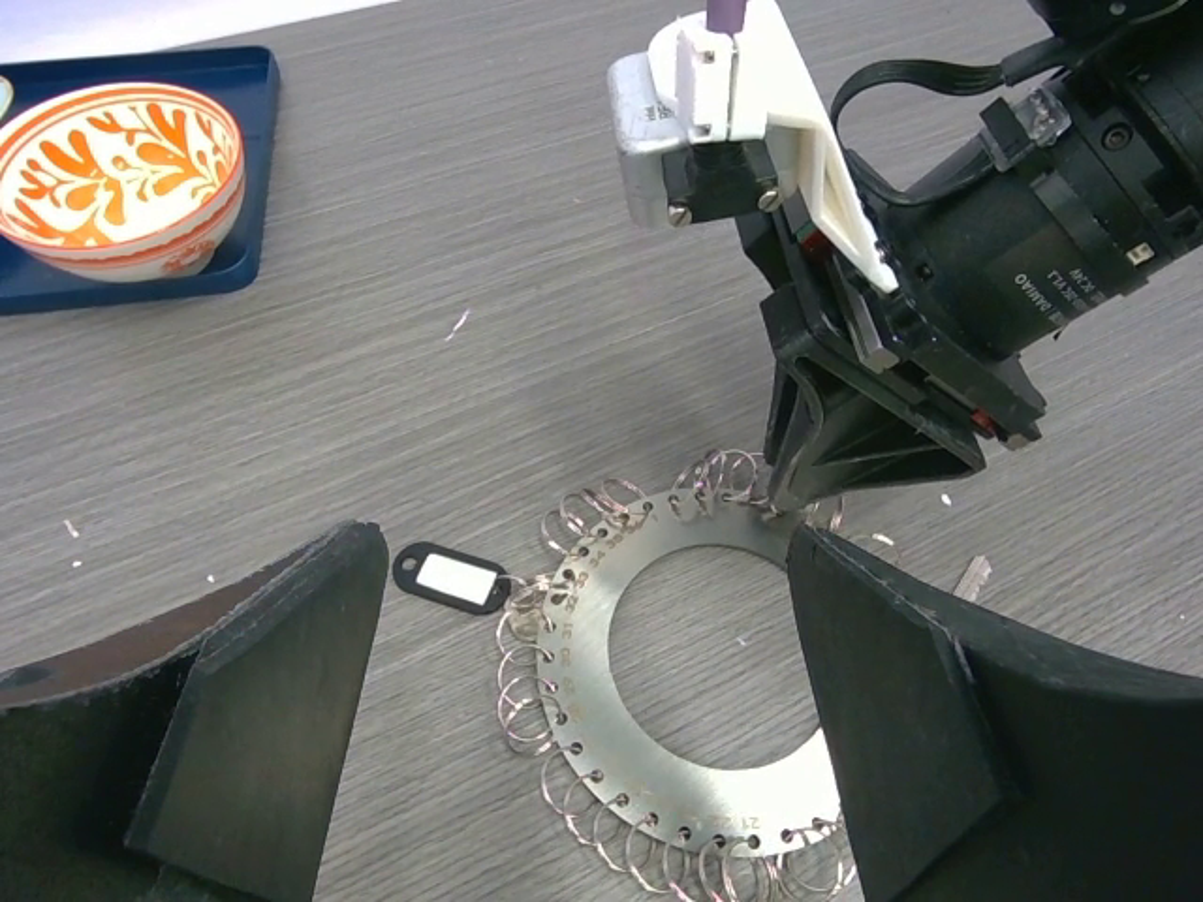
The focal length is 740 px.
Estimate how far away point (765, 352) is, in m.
0.36
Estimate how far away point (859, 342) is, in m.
0.18
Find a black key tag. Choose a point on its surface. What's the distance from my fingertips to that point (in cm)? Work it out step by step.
Where the fingertips would meet: at (586, 545), depth ~ 14.9 cm
Black key tag: at (470, 583), depth ~ 28.6 cm
Ahead = object depth - fingertip depth = 28.6 - 14.9 = 13.7 cm
Right of the fingertips ~ -4.8 cm
Down from the fingertips ~ 3.1 cm
Straight-line distance = sqrt(ahead**2 + right**2 + down**2) = sqrt(13.7**2 + (-4.8)**2 + 3.1**2) = 14.8 cm
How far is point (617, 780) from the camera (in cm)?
24.9
